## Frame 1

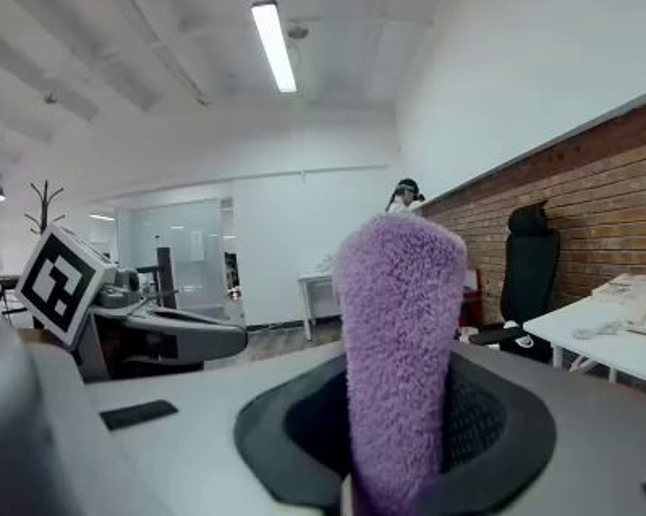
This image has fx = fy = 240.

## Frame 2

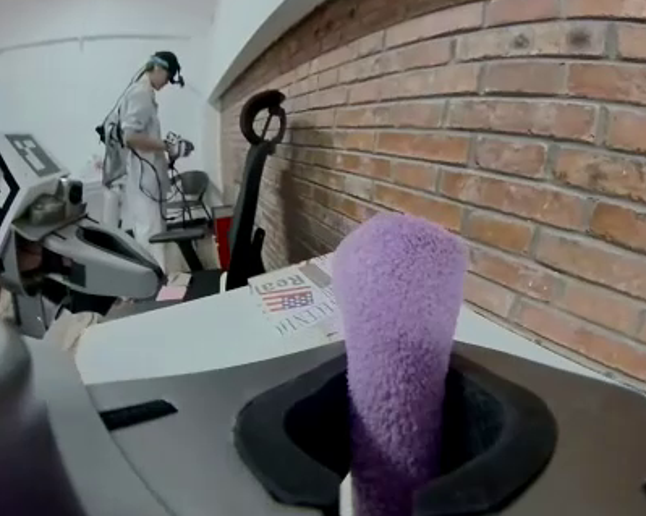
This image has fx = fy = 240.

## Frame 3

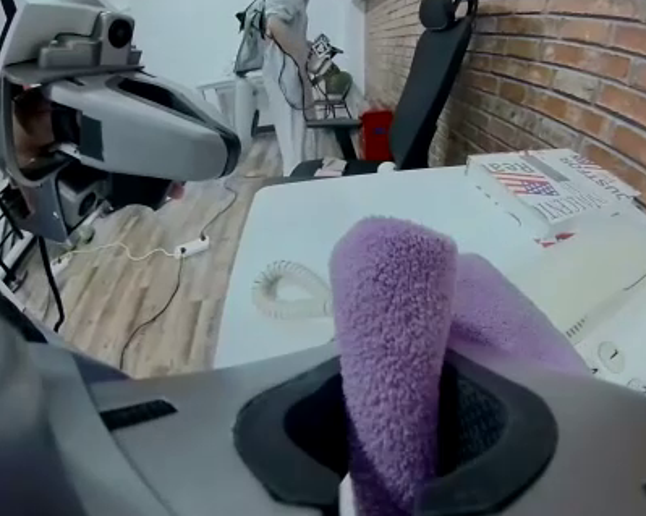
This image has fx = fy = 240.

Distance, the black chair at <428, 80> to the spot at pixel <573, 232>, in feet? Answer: About 1.7 feet
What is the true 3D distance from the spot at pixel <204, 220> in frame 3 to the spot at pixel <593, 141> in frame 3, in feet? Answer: About 6.7 feet
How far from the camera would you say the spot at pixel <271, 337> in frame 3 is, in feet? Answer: About 0.7 feet
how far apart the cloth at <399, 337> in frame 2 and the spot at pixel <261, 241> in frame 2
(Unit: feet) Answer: About 2.9 feet
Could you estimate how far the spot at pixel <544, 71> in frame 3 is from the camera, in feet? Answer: About 1.0 feet
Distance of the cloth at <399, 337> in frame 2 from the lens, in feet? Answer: About 0.2 feet
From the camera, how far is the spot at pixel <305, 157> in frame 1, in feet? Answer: About 11.2 feet
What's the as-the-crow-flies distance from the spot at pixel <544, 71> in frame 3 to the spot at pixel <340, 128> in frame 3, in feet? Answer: About 2.7 feet
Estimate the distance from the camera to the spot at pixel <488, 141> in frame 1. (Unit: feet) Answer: About 3.9 feet
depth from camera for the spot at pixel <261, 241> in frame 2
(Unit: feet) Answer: About 3.0 feet
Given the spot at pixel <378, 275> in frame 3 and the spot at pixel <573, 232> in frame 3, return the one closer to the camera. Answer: The spot at pixel <378, 275> in frame 3
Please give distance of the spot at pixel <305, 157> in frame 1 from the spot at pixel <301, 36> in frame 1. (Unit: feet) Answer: About 5.8 feet
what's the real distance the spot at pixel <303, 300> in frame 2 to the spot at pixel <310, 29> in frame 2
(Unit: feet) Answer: About 2.8 feet
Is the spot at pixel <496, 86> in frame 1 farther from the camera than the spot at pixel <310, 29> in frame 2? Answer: Yes
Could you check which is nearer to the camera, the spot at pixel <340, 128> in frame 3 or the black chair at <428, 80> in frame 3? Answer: The black chair at <428, 80> in frame 3
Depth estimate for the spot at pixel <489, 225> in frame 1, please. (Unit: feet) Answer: About 5.1 feet
